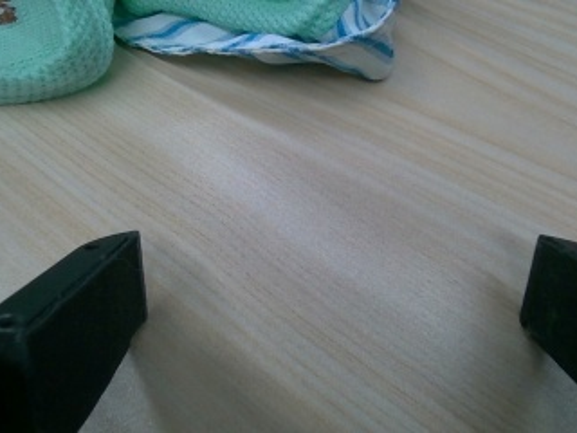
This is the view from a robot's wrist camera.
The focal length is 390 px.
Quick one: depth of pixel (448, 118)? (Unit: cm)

12.6

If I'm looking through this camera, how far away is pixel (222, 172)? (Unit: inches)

4.6

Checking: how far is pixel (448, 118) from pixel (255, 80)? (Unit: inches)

2.6

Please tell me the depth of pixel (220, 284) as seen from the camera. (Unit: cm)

10.2

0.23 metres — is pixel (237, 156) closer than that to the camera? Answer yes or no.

Yes

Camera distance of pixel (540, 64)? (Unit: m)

0.136

